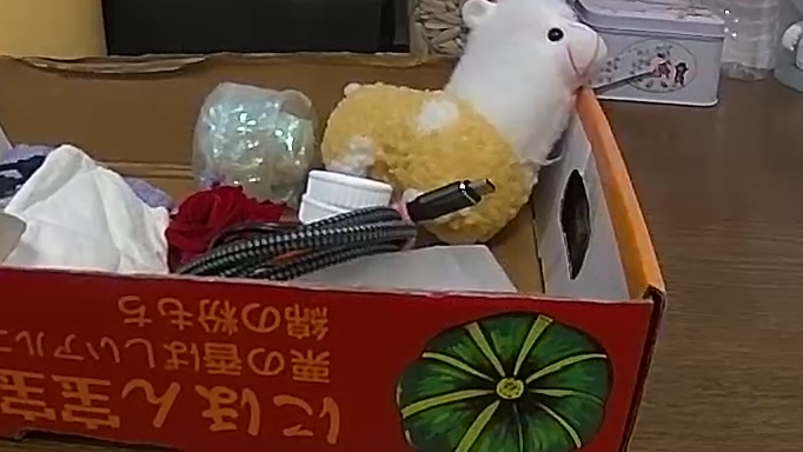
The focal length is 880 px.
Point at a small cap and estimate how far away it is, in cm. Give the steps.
Location: (330, 194)
Endpoints: (303, 198), (380, 181)
Span in pixels = √((380 - 303)² + (198 - 181)²) = 79 px
Actual span ≈ 2.8 cm
Distance = focal length · actual span / span in pixels = 880 · 2.8 / 79 = 31.2 cm
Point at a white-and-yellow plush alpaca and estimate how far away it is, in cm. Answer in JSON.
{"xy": [493, 125], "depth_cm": 35.8}
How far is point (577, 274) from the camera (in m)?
0.30
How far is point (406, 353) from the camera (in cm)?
23.3
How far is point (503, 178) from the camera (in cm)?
35.7
